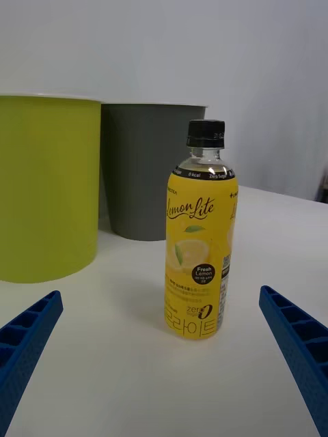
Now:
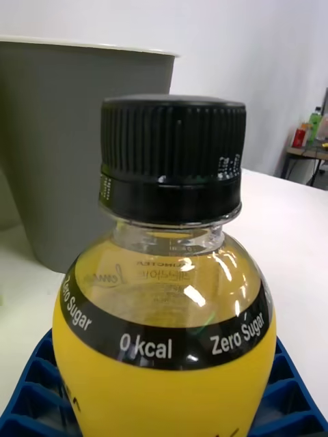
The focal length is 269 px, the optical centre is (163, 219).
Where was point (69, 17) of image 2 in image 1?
[145, 89]
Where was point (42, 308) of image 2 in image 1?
[122, 253]
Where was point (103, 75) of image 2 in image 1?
[169, 117]
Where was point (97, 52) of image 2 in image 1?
[166, 106]
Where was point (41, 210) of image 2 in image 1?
[126, 195]
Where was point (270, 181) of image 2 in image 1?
[292, 200]
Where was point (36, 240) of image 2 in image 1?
[119, 217]
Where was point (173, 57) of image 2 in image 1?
[205, 107]
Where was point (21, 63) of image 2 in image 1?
[130, 113]
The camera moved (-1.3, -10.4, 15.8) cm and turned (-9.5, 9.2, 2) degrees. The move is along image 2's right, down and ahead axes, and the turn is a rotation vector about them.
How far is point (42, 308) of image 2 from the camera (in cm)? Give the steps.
Match in image 1: (122, 253)
Lens distortion: small
Without the rotation = (122, 253) rotated by (9.5, -9.2, -2) degrees = (77, 211)
Disparity in y = 211 - 308 = -97 px
Pixels from centre = 211 - 219 = -8 px
Depth = (focal length × move down - pixels from centre × move ahead) / disparity = (269 × (-10.4) - (-8) × 15.8) / (-97) = (-2797.6 - (-126.4)) / (-97) = -2671.2 / (-97) = 27.5 cm
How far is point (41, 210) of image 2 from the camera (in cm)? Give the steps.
Match in image 1: (126, 195)
Lens distortion: small
Without the rotation = (126, 195) rotated by (9.5, -9.2, -2) degrees = (77, 149)
Disparity in y = 149 - 210 = -61 px
Pixels from centre = 149 - 219 = -70 px
Depth = (focal length × move down - pixels from centre × move ahead) / disparity = (269 × (-10.4) - (-70) × 15.8) / (-61) = (-2797.6 - (-1106)) / (-61) = -1691.6 / (-61) = 27.7 cm
